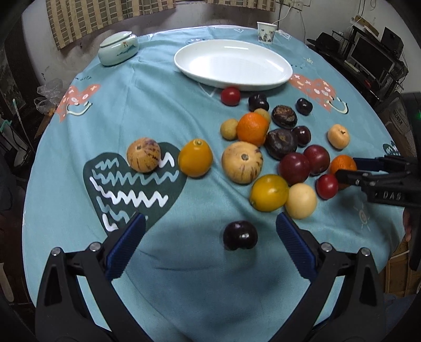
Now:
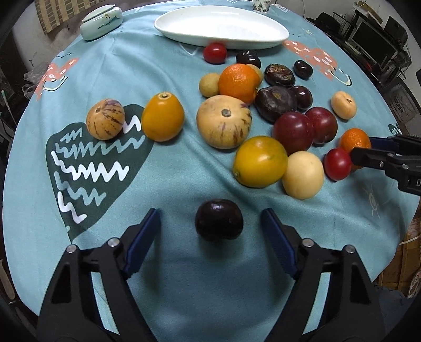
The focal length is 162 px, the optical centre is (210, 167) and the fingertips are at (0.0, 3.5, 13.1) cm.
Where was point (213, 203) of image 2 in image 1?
[236, 223]
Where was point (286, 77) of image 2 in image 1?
[289, 118]
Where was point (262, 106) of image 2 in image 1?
[270, 147]
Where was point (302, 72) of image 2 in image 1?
[303, 110]
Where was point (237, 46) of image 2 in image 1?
[248, 89]
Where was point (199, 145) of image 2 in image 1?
[224, 180]
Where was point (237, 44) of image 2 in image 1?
[248, 87]
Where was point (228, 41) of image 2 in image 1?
[241, 85]
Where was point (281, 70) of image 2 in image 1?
[286, 112]
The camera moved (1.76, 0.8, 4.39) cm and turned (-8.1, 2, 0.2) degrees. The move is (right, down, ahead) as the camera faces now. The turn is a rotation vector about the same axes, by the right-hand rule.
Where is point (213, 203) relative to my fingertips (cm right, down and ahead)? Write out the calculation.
Match in image 1: (236, 223)
Lens distortion: too large to triangulate
Depth by eye ≈ 10.6 cm
Right of the camera = (x - centre x) * depth / focal length = (213 - 210) * 10.6 / 162 = 0.2 cm
Down from the camera = (y - centre y) * depth / focal length = (203 - 167) * 10.6 / 162 = 2.4 cm
From the fingertips = (right, down, depth) - fingertips = (0.2, 2.4, 10.6) - (0.0, 3.5, 13.1) = (0.2, -1.1, -2.5) cm
Would closing now pinch that exact spot? maybe
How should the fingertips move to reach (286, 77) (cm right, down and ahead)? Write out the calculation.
Match in image 1: (289, 118)
Lens distortion: too large to triangulate
Depth by eye ≈ 16.0 cm
Right of the camera ≈ 9.3 cm
Down from the camera ≈ -11.0 cm
From the fingertips = (right, down, depth) - fingertips = (9.3, -11.0, 16.0) - (0.0, 3.5, 13.1) = (9.3, -14.5, 2.9) cm
Would closing now pinch that exact spot? no
